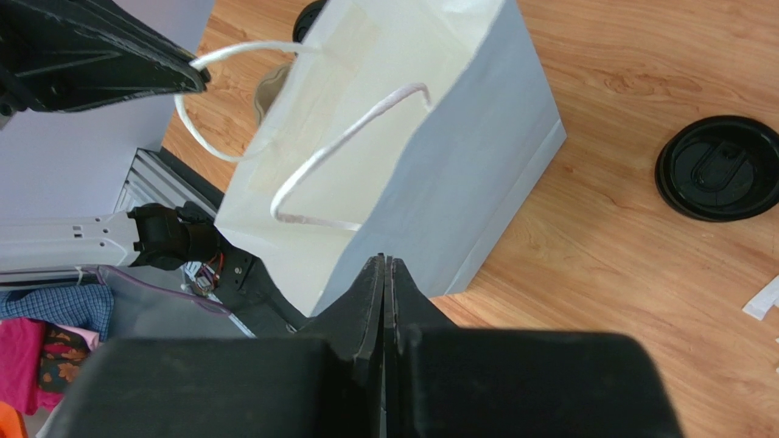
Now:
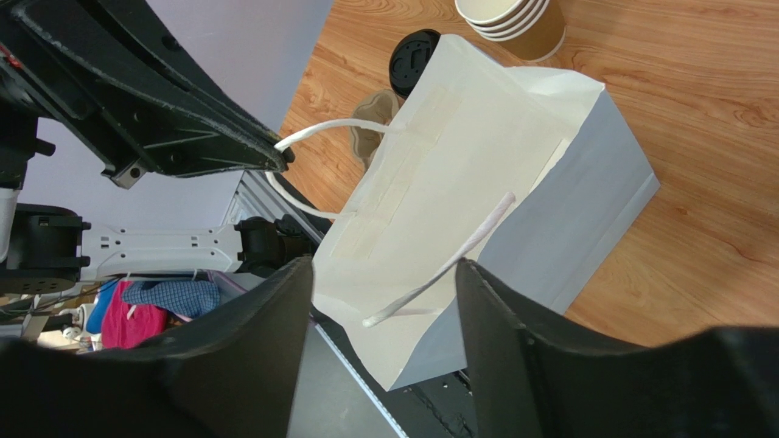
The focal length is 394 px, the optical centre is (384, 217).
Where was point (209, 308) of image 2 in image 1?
[101, 313]
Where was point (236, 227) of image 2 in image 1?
[130, 215]
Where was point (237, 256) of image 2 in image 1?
[133, 246]
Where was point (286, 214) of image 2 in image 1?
[188, 201]
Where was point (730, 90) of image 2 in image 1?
[600, 61]
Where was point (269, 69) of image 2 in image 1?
hidden
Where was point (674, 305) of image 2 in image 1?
[566, 254]
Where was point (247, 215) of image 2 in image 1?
[141, 204]
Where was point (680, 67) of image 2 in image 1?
[561, 41]
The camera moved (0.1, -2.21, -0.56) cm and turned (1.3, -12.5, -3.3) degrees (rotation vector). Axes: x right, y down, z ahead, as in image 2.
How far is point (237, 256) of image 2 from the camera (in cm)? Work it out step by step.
Match in image 1: (133, 246)
Lens distortion: small
Corrected for the turn = (133, 246) rotated by (-1.3, 12.5, 3.3) degrees = (239, 241)
Disparity in y = 241 - 256 = -15 px
Pixels from centre = 241 - 217 = 24 px
Depth = (focal length · move down - pixels from centre · move ahead) / disparity = (394 · (-2.21) - 24 · (-0.56)) / (-15) = (-870.74 - (-13.44)) / (-15) = -857.3 / (-15) = 57.2 cm
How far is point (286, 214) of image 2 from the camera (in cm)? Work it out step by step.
Match in image 1: (188, 201)
Lens distortion: small
Corrected for the turn = (188, 201) rotated by (-1.3, 12.5, 3.3) degrees = (287, 203)
Disparity in y = 203 - 214 = -11 px
Pixels from centre = 203 - 217 = -14 px
Depth = (focal length · move down - pixels from centre · move ahead) / disparity = (394 · (-2.21) - (-14) · (-0.56)) / (-11) = (-870.74 - 7.84) / (-11) = -878.58 / (-11) = 79.9 cm
